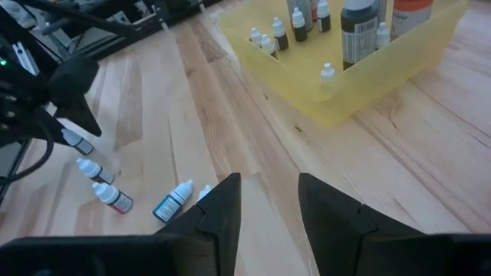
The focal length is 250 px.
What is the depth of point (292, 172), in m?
0.242
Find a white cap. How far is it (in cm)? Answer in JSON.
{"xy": [297, 15], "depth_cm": 36.3}
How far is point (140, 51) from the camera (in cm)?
59.4
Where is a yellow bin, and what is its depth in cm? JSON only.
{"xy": [327, 103], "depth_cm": 23.5}
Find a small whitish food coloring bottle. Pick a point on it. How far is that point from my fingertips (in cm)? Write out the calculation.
Where the fingertips would meet: at (271, 181), depth ≈ 10.9 cm
Small whitish food coloring bottle: at (167, 208), depth ≈ 24.1 cm
Forward = object depth − fingertip depth = 24.1 − 10.9 = 13.2 cm
Right of the fingertips ≈ -8.7 cm
Down from the fingertips ≈ 4.8 cm
Straight-line distance = √(forward² + right² + down²) = √(13.2² + (-8.7)² + 4.8²) = 16.5 cm
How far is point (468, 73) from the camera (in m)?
0.253
